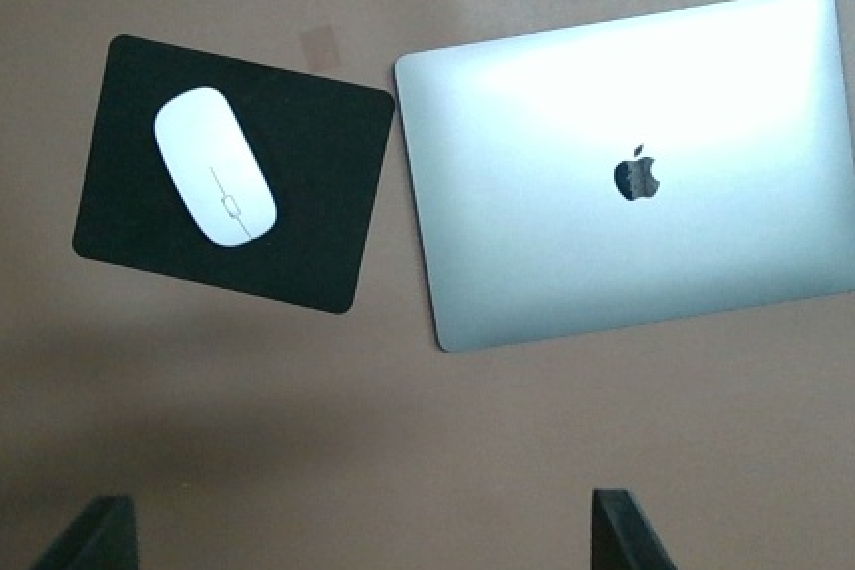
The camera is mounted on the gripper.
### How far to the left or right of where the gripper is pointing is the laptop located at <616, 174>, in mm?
right: 147 mm

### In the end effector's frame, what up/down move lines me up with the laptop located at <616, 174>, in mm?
up: 60 mm

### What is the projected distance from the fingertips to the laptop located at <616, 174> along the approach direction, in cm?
37.5 cm

